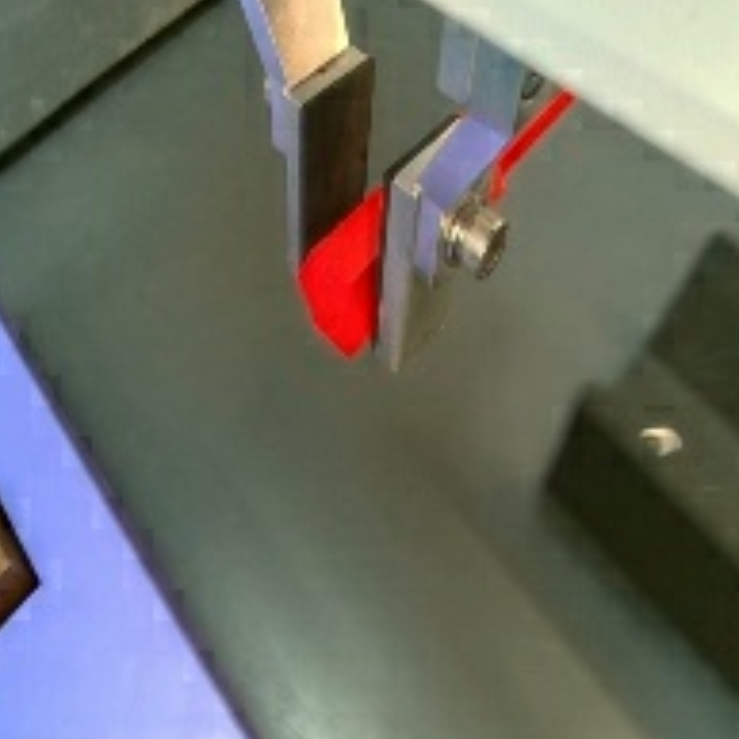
Q1. Judging from the image, how far is point (63, 170) from point (227, 637)?
[A] 206mm
[B] 111mm
A1. [A] 206mm

Q2. Is point (511, 576) in excess of 80mm from the lens?
[A] No
[B] Yes
A2. [B] Yes

Q3. I want to know how far point (606, 128) is from the camera.
[A] 295mm
[B] 161mm
A3. [A] 295mm

Q4. Check whether point (166, 231) lies at a greater depth than point (227, 637).
[A] Yes
[B] No
A4. [A] Yes

